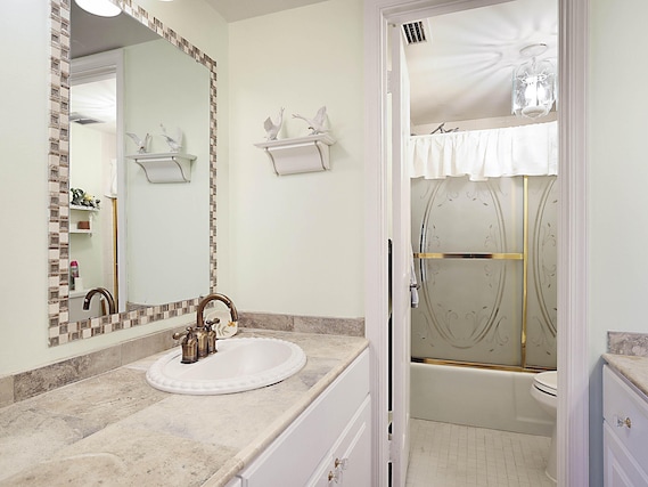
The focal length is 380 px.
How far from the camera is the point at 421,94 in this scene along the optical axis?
2.88 meters

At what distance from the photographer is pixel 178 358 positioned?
49.7 inches

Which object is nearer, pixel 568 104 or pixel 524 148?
pixel 568 104

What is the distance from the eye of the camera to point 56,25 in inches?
41.7

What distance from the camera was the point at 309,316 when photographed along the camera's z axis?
1697 millimetres

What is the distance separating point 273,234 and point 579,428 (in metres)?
1.40

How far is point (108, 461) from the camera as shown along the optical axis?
684 mm

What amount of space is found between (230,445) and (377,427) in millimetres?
1038

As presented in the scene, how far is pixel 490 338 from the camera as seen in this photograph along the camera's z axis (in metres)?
2.96

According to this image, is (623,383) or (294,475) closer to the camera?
(294,475)

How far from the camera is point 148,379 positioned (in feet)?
3.53

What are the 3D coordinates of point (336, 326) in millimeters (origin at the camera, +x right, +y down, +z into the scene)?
(54, 357, 1646)

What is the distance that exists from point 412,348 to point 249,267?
5.96 ft

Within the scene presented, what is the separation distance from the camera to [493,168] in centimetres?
283

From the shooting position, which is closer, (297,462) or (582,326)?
(297,462)

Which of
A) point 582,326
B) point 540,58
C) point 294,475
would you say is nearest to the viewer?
point 294,475

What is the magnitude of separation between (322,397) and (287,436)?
22 cm

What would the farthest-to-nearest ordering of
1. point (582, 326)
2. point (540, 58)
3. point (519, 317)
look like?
point (519, 317), point (540, 58), point (582, 326)

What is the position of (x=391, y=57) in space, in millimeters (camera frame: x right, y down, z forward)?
(316, -872, 1795)

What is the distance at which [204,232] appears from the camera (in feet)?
5.46

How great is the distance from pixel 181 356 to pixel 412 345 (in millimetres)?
2218

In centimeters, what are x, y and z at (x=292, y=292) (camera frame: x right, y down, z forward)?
(-14, 22, 174)

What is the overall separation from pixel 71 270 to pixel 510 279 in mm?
2833
